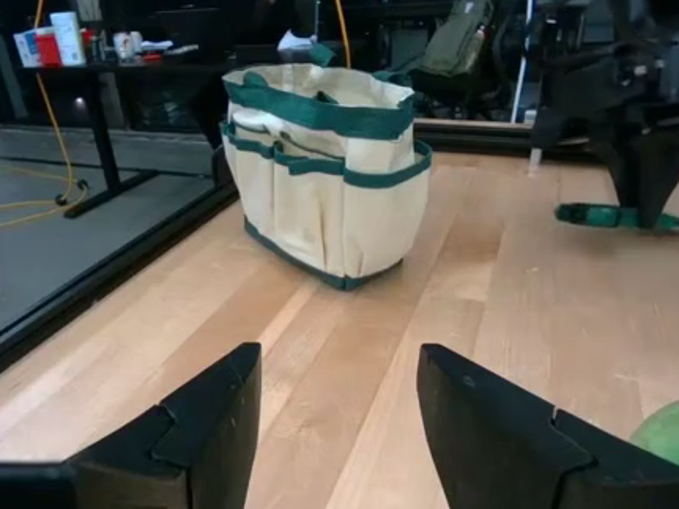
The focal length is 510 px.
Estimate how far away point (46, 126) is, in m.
3.799
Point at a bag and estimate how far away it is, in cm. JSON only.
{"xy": [330, 166], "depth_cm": 35.6}
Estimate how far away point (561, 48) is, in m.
0.417
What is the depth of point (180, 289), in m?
0.406
